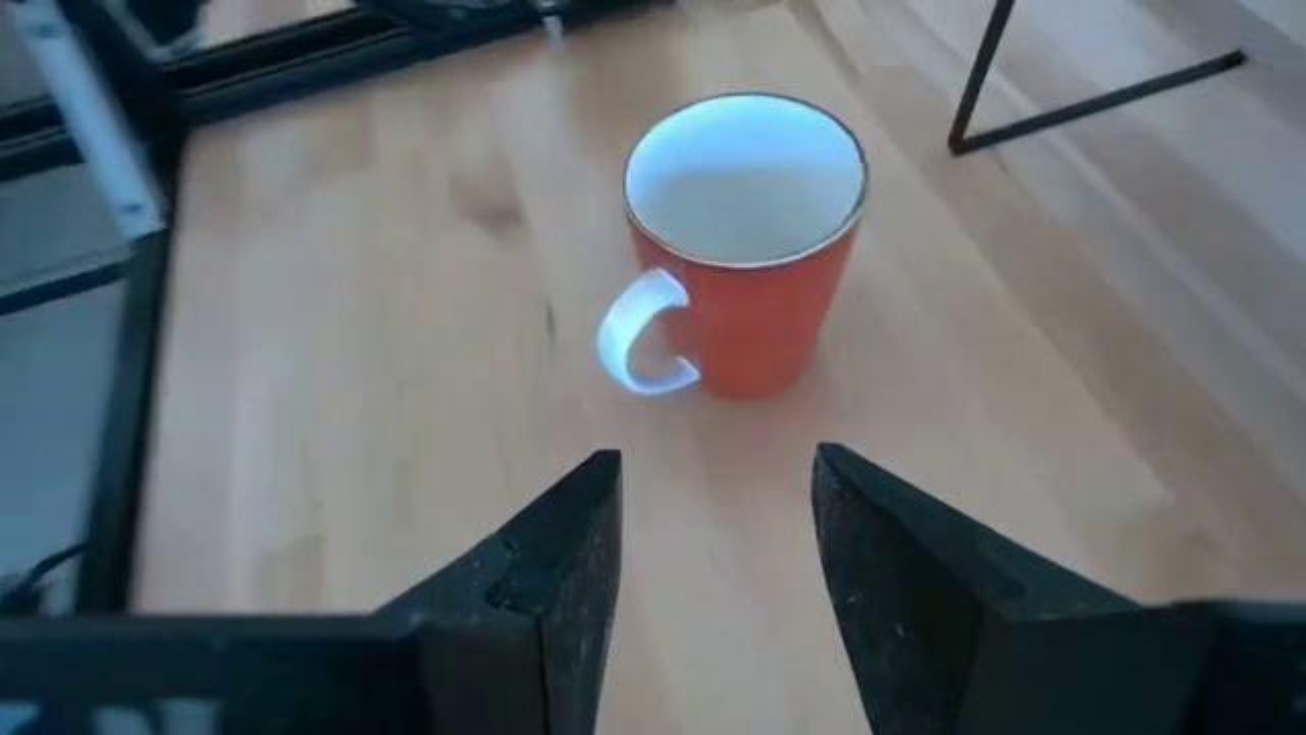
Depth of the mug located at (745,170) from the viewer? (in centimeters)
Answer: around 26.2 centimeters
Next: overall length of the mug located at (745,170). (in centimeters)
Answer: around 13.7 centimeters
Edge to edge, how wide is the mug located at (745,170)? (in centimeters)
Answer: around 8.4 centimeters
